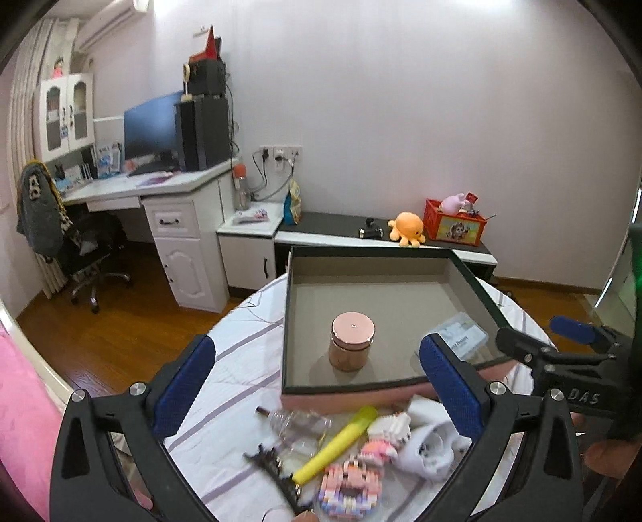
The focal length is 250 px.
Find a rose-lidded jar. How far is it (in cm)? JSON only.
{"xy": [353, 329], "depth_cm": 24.7}
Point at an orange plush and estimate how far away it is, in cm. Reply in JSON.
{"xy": [409, 225], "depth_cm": 112.4}
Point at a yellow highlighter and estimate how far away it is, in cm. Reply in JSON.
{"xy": [355, 428], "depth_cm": 18.6}
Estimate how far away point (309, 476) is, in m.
0.149
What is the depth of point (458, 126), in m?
1.057
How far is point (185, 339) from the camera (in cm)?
112.0
